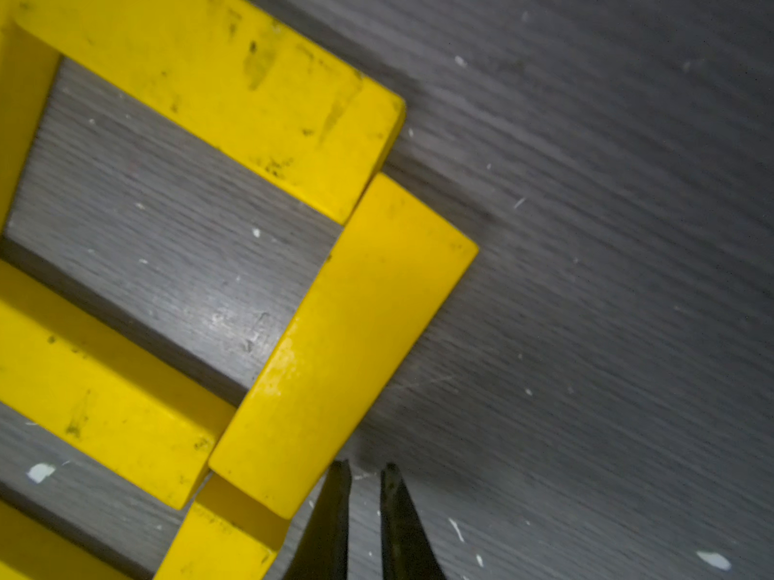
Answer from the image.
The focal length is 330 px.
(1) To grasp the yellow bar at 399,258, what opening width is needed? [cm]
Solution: The yellow bar at 399,258: about 2.9 centimeters.
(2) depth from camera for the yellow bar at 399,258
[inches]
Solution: Depth: 3.1 inches.
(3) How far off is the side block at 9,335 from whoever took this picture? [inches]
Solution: That's 3.6 inches.
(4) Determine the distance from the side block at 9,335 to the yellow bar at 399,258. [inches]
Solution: Estimated: 4.4 inches.
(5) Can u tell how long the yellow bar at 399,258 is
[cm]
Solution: I make the yellow bar at 399,258 about 9.2 centimeters.
